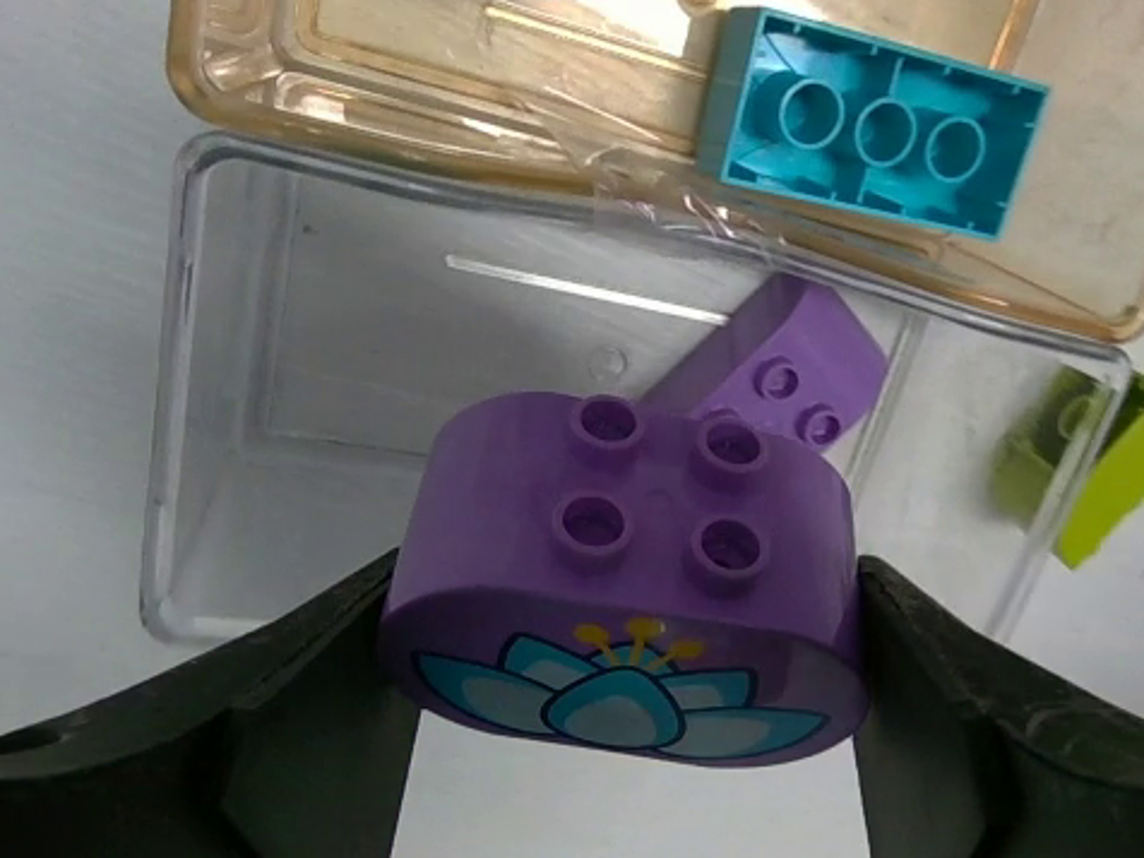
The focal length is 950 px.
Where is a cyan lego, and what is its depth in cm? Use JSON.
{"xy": [827, 116], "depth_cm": 18.3}
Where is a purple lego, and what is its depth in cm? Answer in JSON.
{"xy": [626, 578], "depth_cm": 10.8}
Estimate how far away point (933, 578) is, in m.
0.28
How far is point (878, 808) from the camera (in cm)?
8.4
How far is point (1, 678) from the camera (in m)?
0.22
